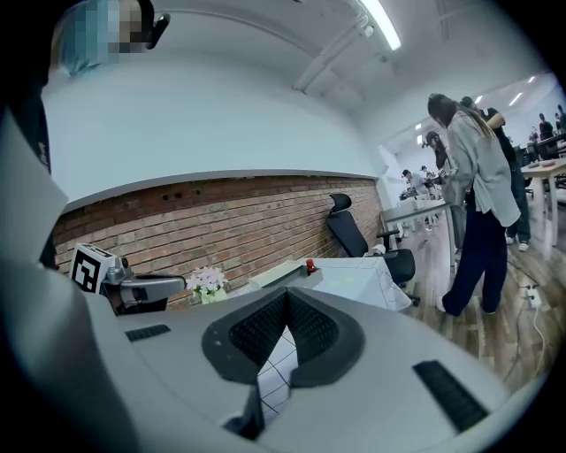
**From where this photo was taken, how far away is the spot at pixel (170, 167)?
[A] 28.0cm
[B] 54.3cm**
B

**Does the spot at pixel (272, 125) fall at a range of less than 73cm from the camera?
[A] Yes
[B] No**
B

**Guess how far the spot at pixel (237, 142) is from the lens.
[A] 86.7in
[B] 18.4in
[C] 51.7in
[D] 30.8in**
D

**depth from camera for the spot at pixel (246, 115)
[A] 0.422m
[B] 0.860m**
B

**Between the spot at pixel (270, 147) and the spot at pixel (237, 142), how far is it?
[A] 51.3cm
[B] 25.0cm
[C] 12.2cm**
B

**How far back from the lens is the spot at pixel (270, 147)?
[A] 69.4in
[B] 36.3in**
B

